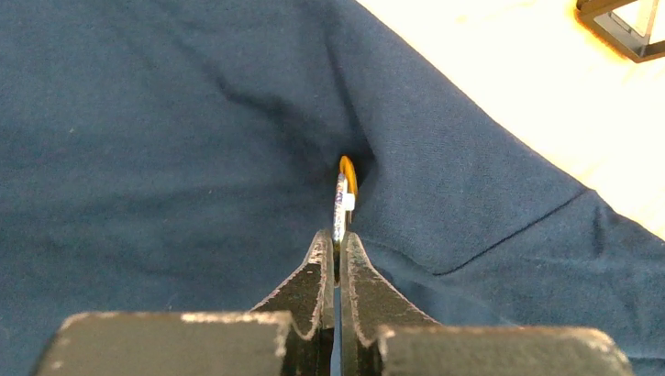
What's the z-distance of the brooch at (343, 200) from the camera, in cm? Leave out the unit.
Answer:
14
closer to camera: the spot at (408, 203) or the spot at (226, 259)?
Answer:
spot at (408, 203)
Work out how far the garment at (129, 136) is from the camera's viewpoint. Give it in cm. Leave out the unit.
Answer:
16
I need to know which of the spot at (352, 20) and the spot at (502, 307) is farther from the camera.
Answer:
spot at (352, 20)
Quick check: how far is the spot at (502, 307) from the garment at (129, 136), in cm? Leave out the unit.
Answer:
16
